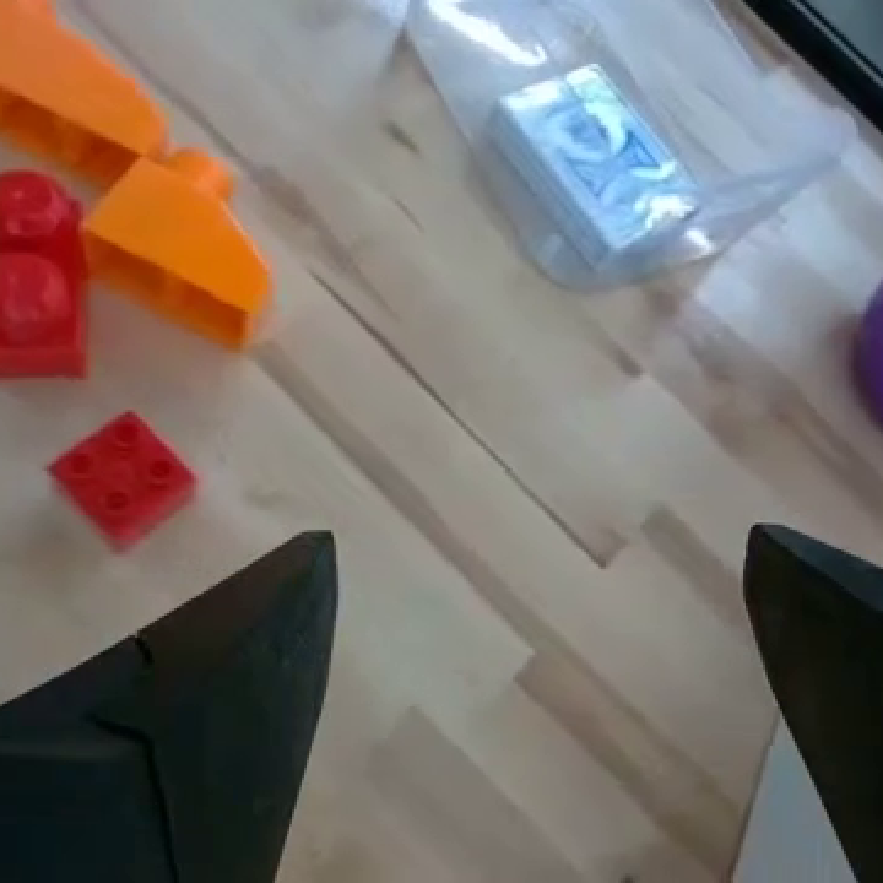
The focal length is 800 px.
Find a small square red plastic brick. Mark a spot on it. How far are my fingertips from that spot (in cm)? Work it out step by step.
Where the fingertips would meet: at (561, 572), depth: about 10.9 cm
Small square red plastic brick: at (126, 479), depth: about 24.9 cm
Forward = object depth - fingertip depth = 24.9 - 10.9 = 14.0 cm
Right of the fingertips: about -12.2 cm
Down from the fingertips: about -0.5 cm
Total distance = sqrt(forward^2 + right^2 + down^2) = sqrt(14.0^2 + (-12.2)^2 + (-0.5)^2) = 18.6 cm
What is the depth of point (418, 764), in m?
0.26
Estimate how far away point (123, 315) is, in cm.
29.1
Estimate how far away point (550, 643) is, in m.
0.29
